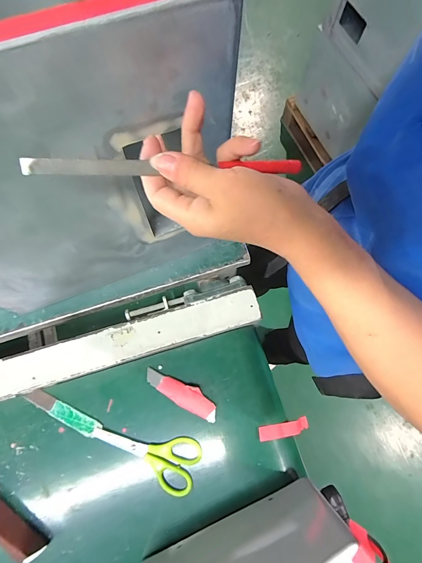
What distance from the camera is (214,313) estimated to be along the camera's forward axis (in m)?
0.408

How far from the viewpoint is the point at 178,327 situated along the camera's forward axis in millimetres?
403

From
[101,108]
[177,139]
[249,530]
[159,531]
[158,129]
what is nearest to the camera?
[101,108]

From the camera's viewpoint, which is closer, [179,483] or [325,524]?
[325,524]

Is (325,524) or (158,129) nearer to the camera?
(158,129)

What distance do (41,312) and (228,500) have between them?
0.341 m

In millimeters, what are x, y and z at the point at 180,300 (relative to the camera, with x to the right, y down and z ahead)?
(-44, 28, 434)

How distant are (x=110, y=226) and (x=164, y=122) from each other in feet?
0.415

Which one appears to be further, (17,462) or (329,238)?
(17,462)

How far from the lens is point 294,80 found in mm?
1663

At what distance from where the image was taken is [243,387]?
0.386m

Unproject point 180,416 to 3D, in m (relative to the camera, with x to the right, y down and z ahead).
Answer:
(-0.038, 0.167, 0.374)

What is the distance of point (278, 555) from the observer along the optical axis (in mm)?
244

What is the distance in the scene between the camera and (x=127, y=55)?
17.4 centimetres

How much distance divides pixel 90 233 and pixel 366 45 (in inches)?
44.80

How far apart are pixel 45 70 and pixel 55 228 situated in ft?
0.464

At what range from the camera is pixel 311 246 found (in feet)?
0.601

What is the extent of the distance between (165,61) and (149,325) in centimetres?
29.7

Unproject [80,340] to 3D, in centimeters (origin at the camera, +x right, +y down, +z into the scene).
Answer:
(-17.2, 7.8, 39.7)

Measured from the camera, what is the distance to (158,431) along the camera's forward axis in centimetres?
36.8

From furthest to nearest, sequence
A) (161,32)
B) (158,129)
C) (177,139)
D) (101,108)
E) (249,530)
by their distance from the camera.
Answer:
(249,530) > (177,139) > (158,129) > (101,108) > (161,32)

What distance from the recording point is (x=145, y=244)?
0.377 metres

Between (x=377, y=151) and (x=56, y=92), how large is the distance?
0.706ft
